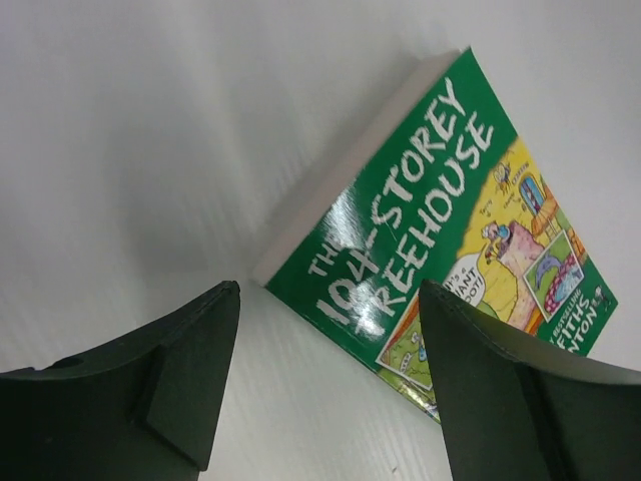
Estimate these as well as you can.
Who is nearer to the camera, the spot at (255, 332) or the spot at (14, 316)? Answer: spot at (14, 316)
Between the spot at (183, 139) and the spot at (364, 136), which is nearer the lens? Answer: spot at (183, 139)
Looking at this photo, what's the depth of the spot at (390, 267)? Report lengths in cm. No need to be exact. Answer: 16
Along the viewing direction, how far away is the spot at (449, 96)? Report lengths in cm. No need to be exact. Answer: 16
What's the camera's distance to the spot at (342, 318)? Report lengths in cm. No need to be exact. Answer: 16
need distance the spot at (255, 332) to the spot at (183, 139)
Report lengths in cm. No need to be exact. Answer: 8
